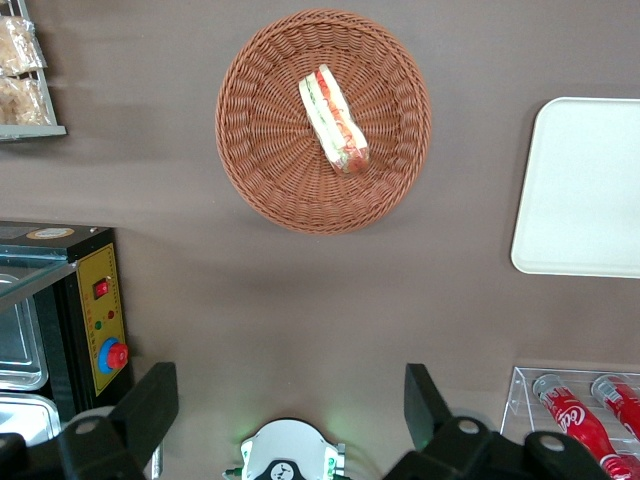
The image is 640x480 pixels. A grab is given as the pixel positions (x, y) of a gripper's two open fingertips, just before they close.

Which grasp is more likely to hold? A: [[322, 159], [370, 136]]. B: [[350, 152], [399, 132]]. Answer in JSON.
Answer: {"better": "A", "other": "finger_hits_object"}

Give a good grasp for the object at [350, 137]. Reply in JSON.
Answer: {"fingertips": [[321, 156], [368, 135]]}

